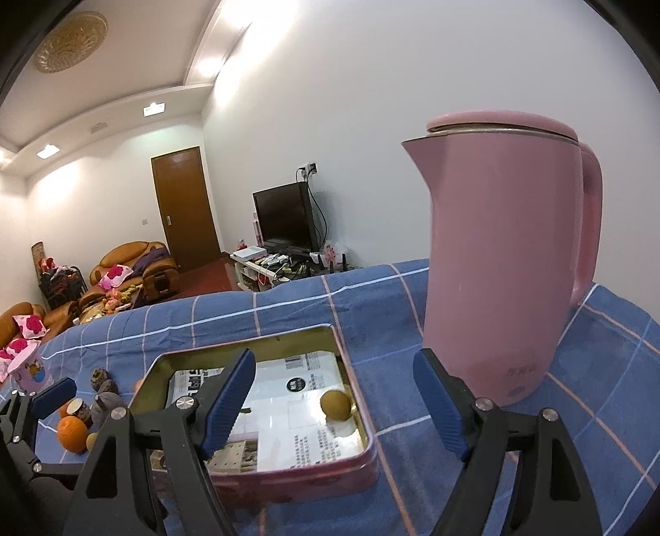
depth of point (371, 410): 19.3 centimeters.
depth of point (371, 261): 142.2 centimeters.
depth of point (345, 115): 115.7 centimeters.
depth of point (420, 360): 10.3 centimeters.
